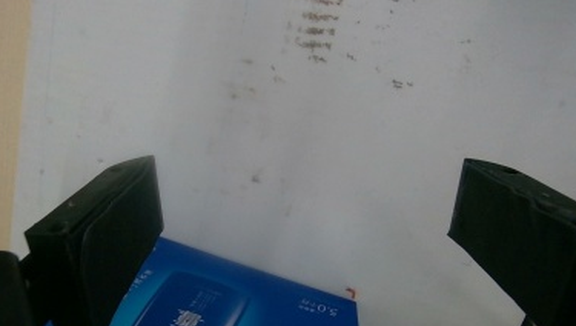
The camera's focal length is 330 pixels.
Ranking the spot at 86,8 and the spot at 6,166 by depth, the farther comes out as the spot at 6,166.
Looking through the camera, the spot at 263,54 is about 280 mm away.
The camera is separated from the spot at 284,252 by 307 mm.
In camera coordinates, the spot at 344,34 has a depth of 270 mm.
